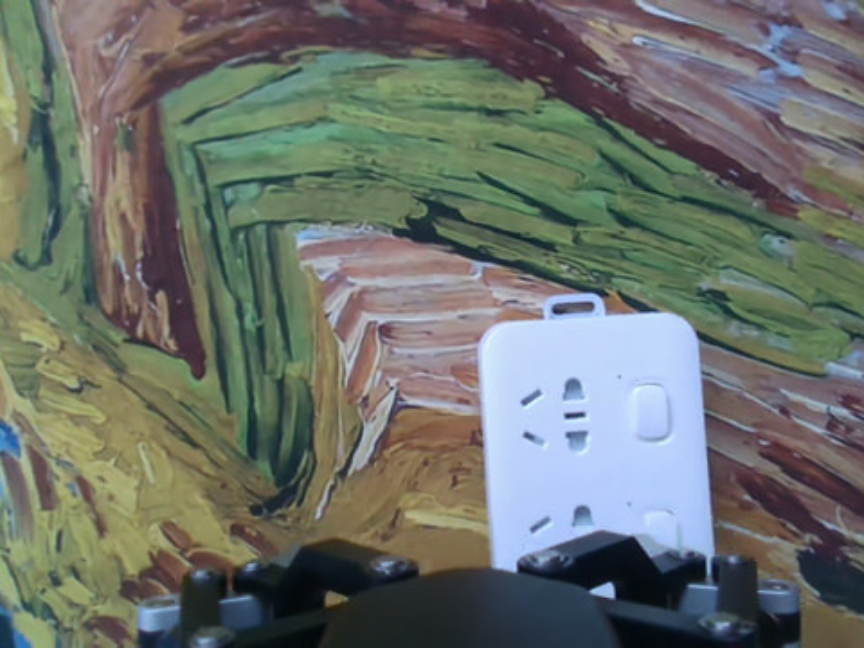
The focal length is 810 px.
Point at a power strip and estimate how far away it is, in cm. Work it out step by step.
Position in the image: (591, 377)
Endpoints: (485, 437), (702, 419)
Size in the image = sqrt((702 - 485)**2 + (437 - 419)**2) = 218 px
Physical size ~ 7.1 cm
Depth = focal length * physical size / size in the image = 810 * 7.1 / 218 = 26.4 cm
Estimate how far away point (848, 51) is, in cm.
30.1
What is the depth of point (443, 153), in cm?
29.3
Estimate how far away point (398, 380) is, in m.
0.291
